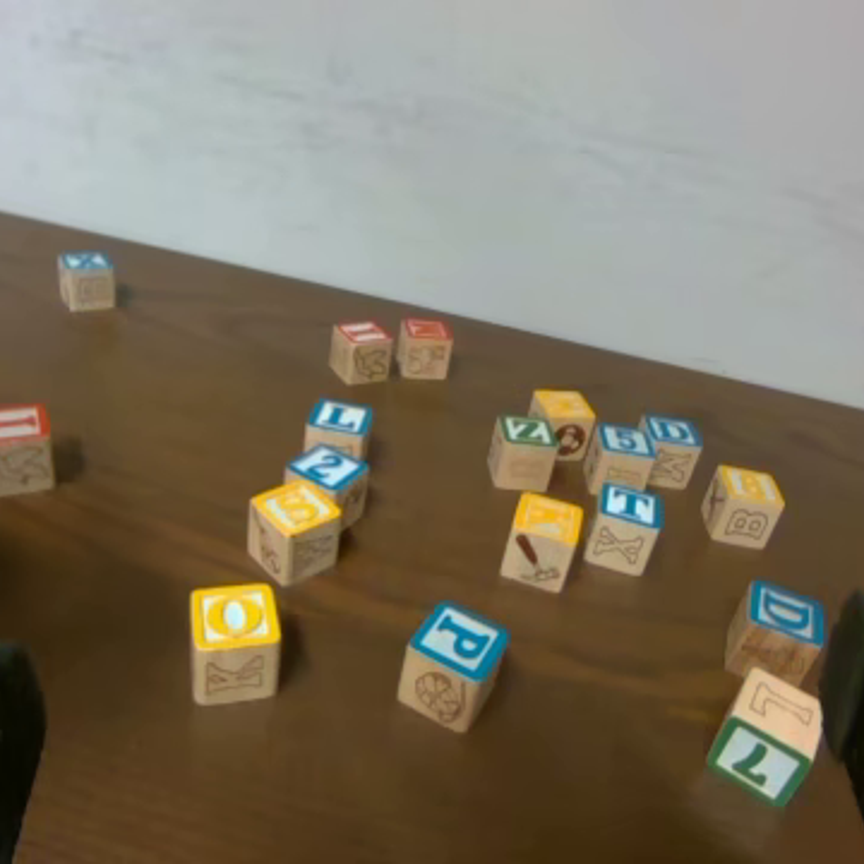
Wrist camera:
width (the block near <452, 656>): 3.3cm
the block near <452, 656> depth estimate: 27.8cm
